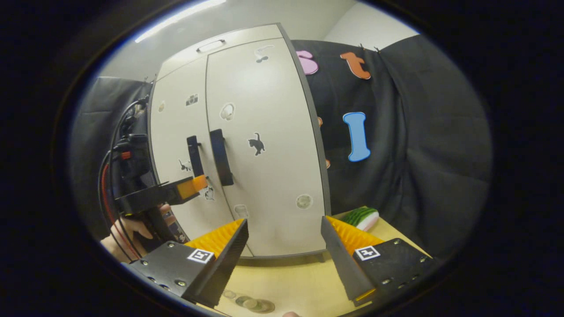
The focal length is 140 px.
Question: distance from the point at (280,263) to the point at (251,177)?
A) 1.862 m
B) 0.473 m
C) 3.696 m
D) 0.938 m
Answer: B)

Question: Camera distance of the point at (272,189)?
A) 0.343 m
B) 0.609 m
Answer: A)

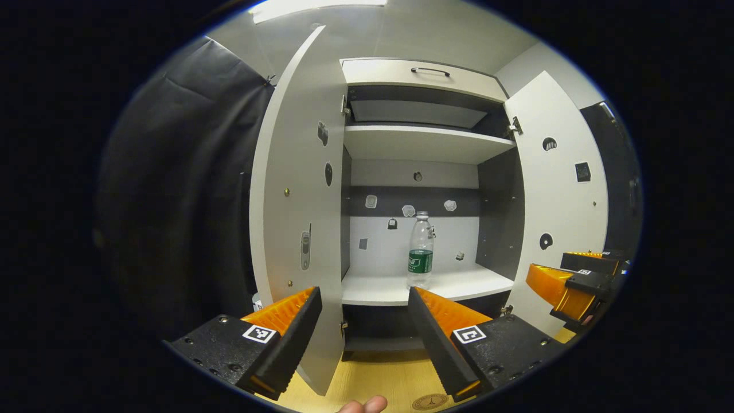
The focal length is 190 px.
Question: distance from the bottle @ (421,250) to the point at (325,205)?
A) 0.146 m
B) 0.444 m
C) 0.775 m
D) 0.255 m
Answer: D)

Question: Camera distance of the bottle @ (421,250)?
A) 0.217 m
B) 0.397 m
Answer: B)

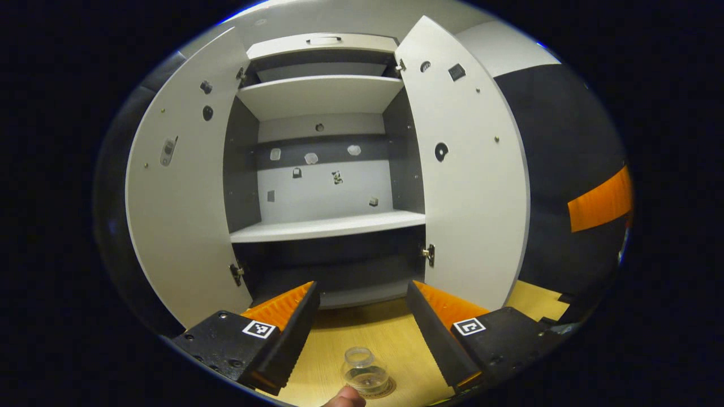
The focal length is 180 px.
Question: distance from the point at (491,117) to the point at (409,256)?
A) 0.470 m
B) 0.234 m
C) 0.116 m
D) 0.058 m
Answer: A)

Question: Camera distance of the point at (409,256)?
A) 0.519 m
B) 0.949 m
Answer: A)

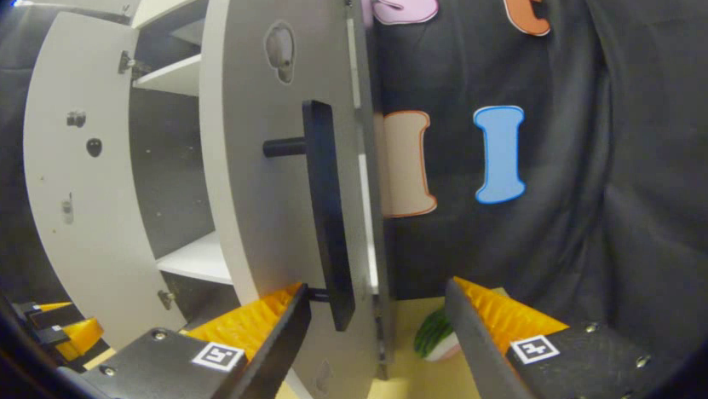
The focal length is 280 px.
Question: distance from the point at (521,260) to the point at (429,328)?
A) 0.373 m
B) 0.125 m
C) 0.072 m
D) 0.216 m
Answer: A)

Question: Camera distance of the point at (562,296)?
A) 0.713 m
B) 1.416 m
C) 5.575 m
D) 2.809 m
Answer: A)

